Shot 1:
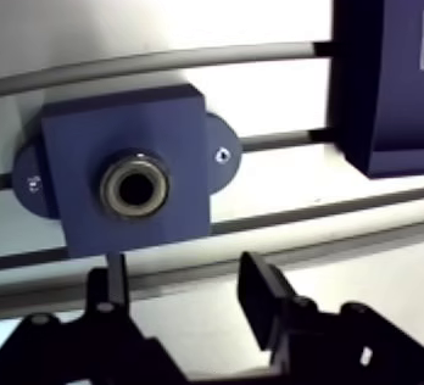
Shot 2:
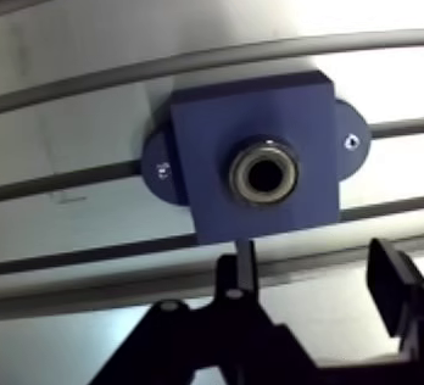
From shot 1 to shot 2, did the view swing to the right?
no
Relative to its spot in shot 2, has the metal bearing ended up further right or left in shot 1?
left
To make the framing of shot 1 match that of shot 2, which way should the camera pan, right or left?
left
